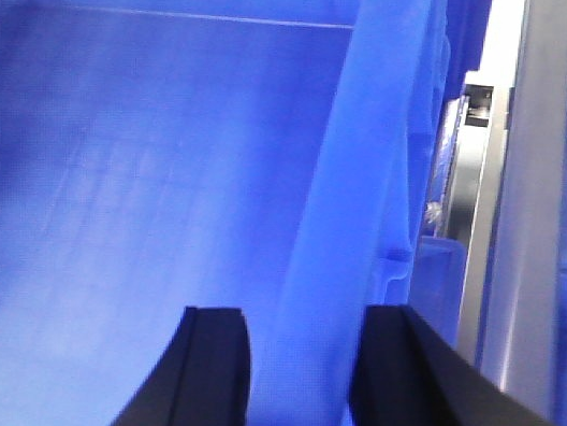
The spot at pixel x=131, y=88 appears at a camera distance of 0.330 metres.
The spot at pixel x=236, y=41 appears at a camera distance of 0.328 metres.
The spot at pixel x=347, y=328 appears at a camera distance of 0.103 metres.
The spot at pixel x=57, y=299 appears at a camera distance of 0.285 metres.
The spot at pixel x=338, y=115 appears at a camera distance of 0.145 metres.
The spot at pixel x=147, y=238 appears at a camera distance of 0.290 metres.
